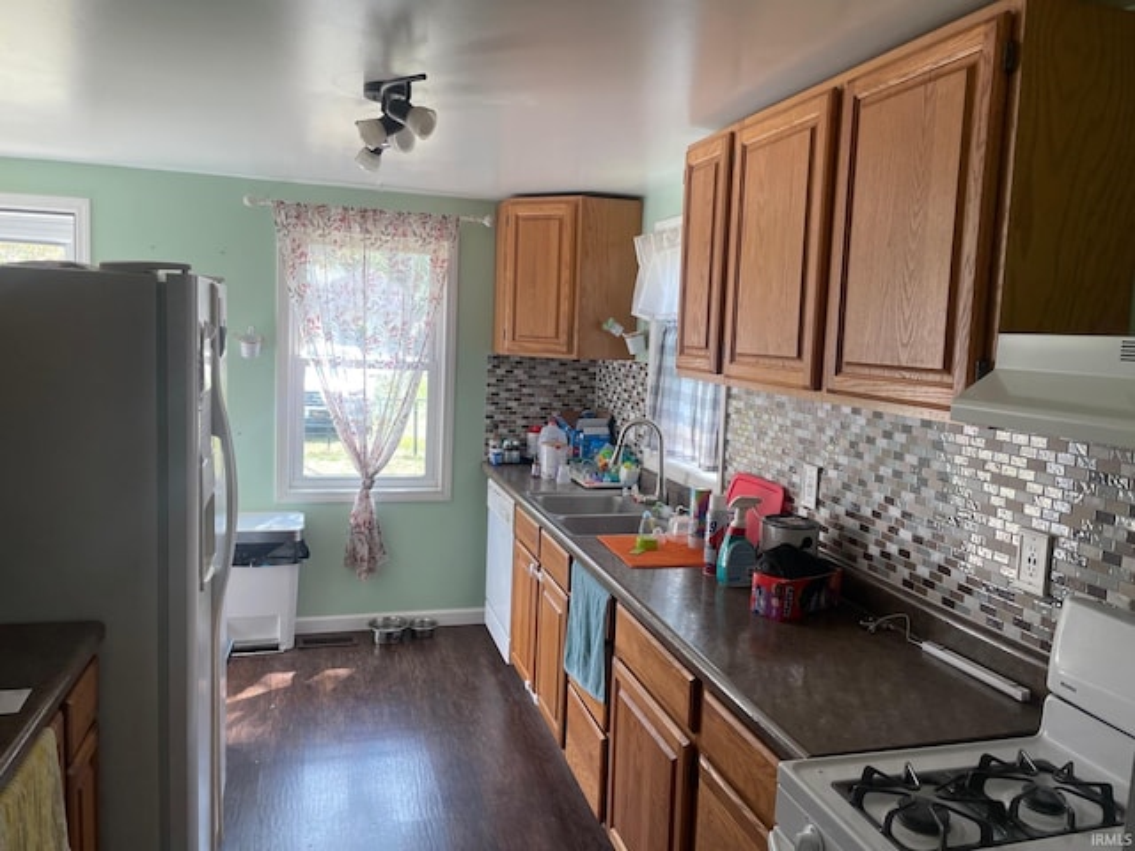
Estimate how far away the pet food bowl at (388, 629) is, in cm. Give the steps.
Endpoints: (369, 627), (407, 627)
Actual size ≈ 19.5 cm
Size in pixels = 407 - 369 = 38 px
Focal length ≈ 820 px
Distance from the camera = focal length * actual size / size in pixels = 820 * 19.5 / 38 = 420.8 cm
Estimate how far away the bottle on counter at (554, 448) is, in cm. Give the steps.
Endpoints: (552, 417), (552, 479)
Actual size ≈ 29.3 cm
Size in pixels = 479 - 417 = 62 px
Distance from the camera = focal length * actual size / size in pixels = 820 * 29.3 / 62 = 387.5 cm
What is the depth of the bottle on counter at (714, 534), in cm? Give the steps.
Endpoints: (719, 493), (711, 575)
Actual size ≈ 25.4 cm
Size in pixels = sqrt((719 - 711)^2 + (575 - 493)^2) = 82 px
Distance from the camera = focal length * actual size / size in pixels = 820 * 25.4 / 82 = 254.0 cm
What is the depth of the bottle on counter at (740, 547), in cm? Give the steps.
Endpoints: (739, 496), (735, 587)
Actual size ≈ 25.3 cm
Size in pixels = sqrt((739 - 735)^2 + (587 - 496)^2) = 91 px
Distance from the camera = focal length * actual size / size in pixels = 820 * 25.3 / 91 = 228.0 cm
